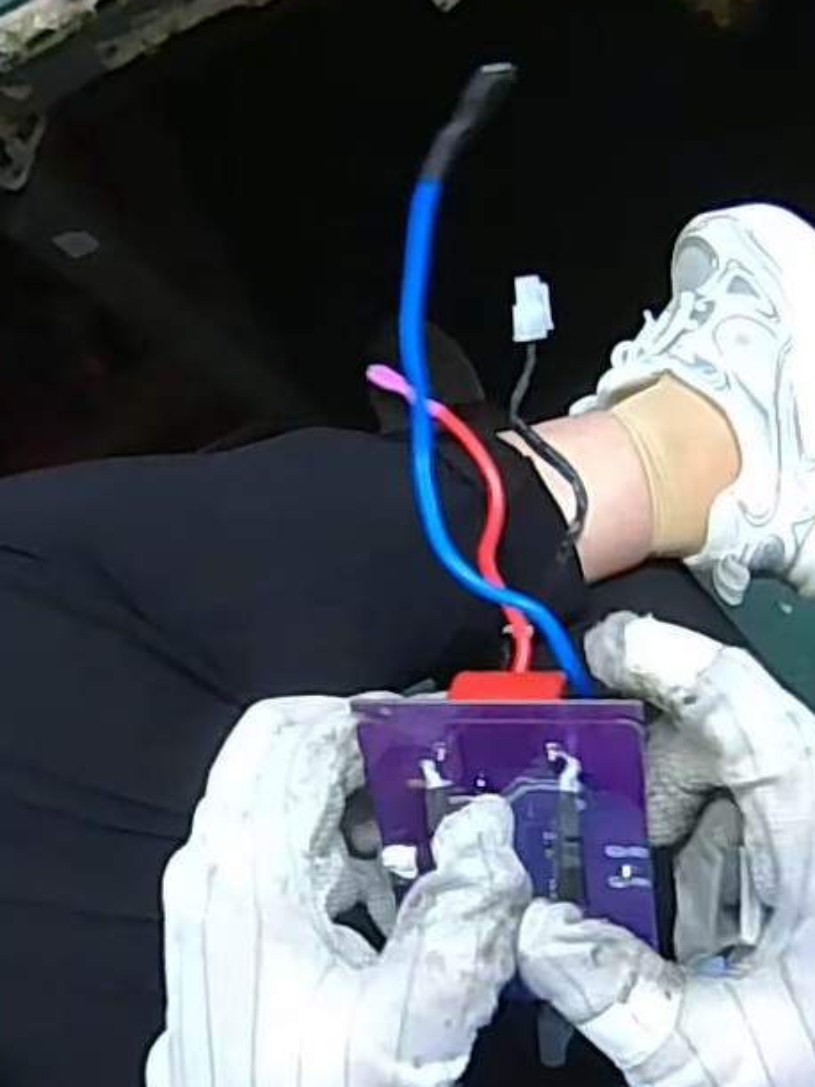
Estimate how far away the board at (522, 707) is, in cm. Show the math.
Opposite edges: (483, 65), (567, 904)
Physical size: about 22.3 cm
Size in the image = sqrt((567 - 483)^2 + (904 - 65)^2) = 843 px
Focal length: about 1010 px
Distance from the camera = focal length * physical size / size in the image = 1010 * 22.3 / 843 = 26.7 cm
